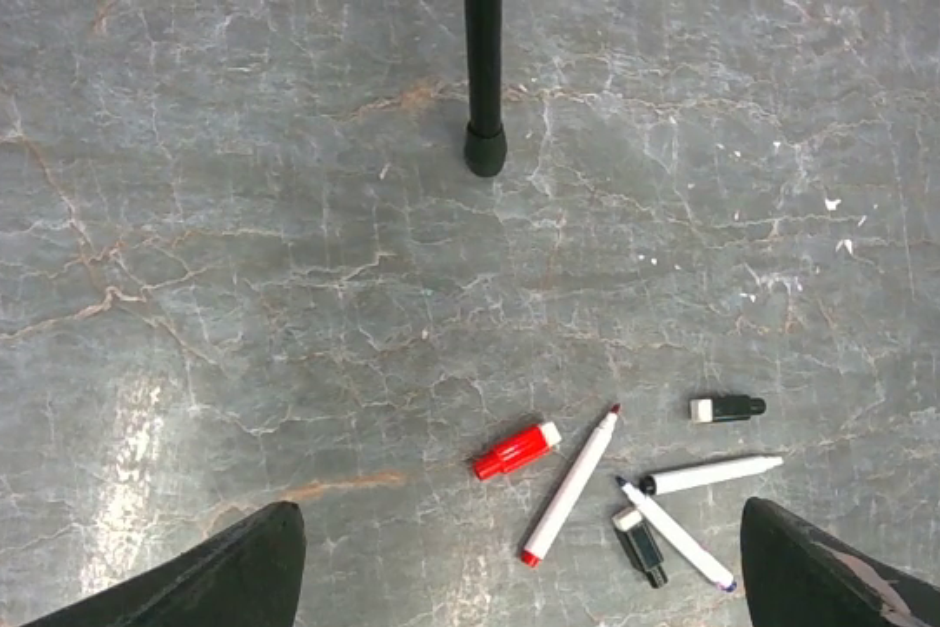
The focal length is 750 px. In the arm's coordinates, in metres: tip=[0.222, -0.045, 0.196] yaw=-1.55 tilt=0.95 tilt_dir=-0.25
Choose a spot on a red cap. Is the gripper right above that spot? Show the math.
Red cap: pixel (520, 450)
Where the gripper would land: (375, 471)
Offset right in the picture ~ 0.061 m
Offset up in the picture ~ 0.009 m
Picture right, in the arm's axes = (cos(yaw), sin(yaw)) = (cos(-1.55), sin(-1.55)) = (0.021, -1.000)
Picture up, in the arm's axes = (-sin(yaw), cos(yaw)) = (1.000, 0.021)
Move = offset right * picture right + offset up * picture up = 0.061 * (0.021, -1.000) + 0.009 * (1.000, 0.021) = (0.010, -0.061) m
Goal = tip + move = (0.222, -0.045) + (0.010, -0.061) = (0.232, -0.106) m
Length of the move = sqrt(0.010**2 + (-0.061)**2) = 0.062 m
Lined up (within 0.02 m)? 0.062 >= 0.02, so no
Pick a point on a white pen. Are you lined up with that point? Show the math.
White pen: pixel (662, 521)
Where the gripper would land: (375, 471)
Offset right in the picture ~ 0.136 m
Offset up in the picture ~ -0.028 m
Picture right, in the arm's axes = (cos(yaw), sin(yaw)) = (cos(-1.55), sin(-1.55)) = (0.021, -1.000)
Picture up, in the arm's axes = (-sin(yaw), cos(yaw)) = (1.000, 0.021)
Move = offset right * picture right + offset up * picture up = 0.136 * (0.021, -1.000) + (-0.028) * (1.000, 0.021) = (-0.025, -0.137) m
Goal = tip + move = (0.222, -0.045) + (-0.025, -0.137) = (0.197, -0.182) m
Length of the move = sqrt((-0.025)**2 + (-0.137)**2) = 0.139 m
Lined up (within 0.02 m)? 0.139 >= 0.02, so no
